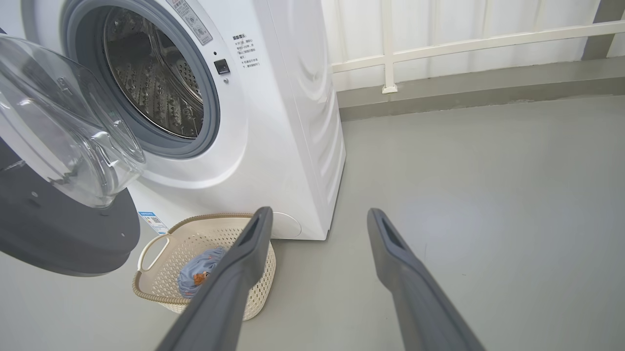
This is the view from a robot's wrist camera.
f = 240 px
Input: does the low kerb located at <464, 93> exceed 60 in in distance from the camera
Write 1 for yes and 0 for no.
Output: 0
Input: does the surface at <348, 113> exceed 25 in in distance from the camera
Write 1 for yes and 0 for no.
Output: 1
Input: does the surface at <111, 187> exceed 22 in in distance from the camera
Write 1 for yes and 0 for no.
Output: 0
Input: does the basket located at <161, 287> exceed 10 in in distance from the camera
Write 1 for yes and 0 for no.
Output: 1
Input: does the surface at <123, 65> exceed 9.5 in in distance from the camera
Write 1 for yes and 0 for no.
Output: 1
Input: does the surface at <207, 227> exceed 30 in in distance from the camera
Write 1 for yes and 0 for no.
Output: 0
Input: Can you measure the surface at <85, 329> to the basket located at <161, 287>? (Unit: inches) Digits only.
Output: 10.7
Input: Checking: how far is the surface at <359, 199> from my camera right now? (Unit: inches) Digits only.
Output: 28.1
